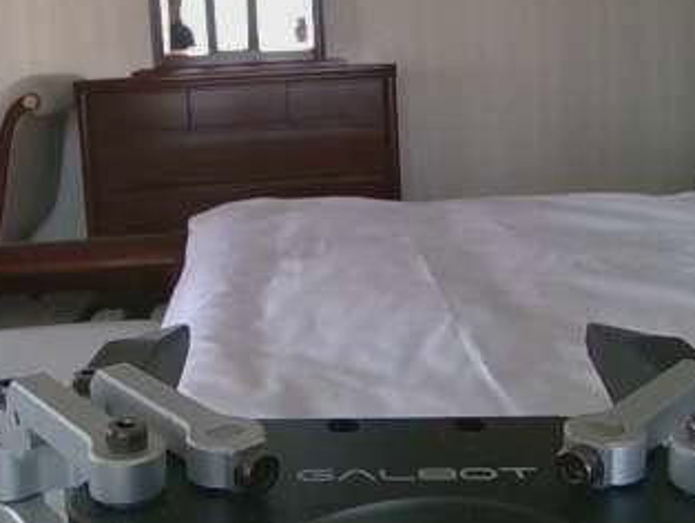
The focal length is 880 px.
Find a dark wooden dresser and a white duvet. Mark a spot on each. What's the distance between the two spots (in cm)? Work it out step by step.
Dark wooden dresser: at (178, 142), depth ≈ 317.3 cm
White duvet: at (322, 306), depth ≈ 104.9 cm
Difference in the image plane ≈ 60.7 cm
Depth difference = 317.3 - 104.9 = 212.4 cm
Straight-line distance = sqrt(difference in the image plane^2 + depth difference^2) = sqrt(60.7^2 + 212.4^2) = 220.9 cm
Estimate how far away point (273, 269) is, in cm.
126.6
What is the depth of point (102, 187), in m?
3.159
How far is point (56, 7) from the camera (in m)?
3.541
